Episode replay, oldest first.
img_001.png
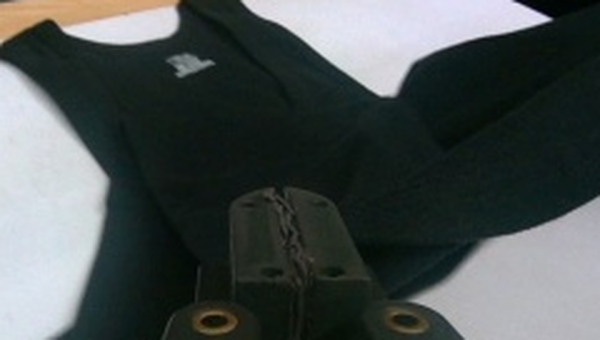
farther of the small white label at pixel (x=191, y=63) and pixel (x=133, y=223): the small white label at pixel (x=191, y=63)
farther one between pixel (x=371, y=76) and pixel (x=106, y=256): pixel (x=371, y=76)
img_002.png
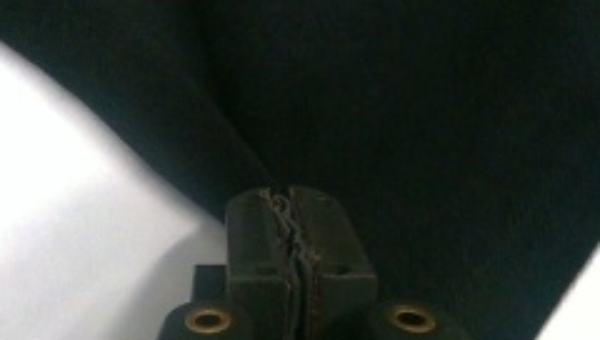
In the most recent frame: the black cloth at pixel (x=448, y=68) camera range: 142 mm
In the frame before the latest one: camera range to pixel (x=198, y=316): 72 mm
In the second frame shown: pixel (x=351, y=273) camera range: 78 mm
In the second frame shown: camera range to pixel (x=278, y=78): 126 mm
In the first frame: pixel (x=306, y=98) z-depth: 386 mm
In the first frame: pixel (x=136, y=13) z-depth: 442 mm
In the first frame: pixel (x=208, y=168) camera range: 308 mm
